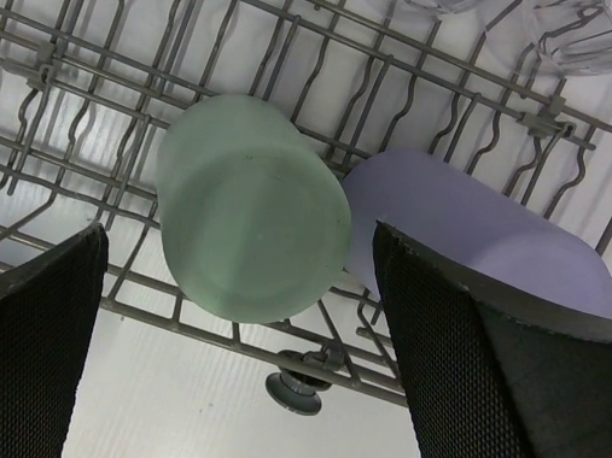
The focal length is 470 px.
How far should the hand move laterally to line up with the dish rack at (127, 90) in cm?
left: 6.5
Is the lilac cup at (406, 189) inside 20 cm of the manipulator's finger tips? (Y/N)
Y
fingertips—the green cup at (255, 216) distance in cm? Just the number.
0.9
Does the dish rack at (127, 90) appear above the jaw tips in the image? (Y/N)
Y
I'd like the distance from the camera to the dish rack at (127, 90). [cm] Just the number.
27.3
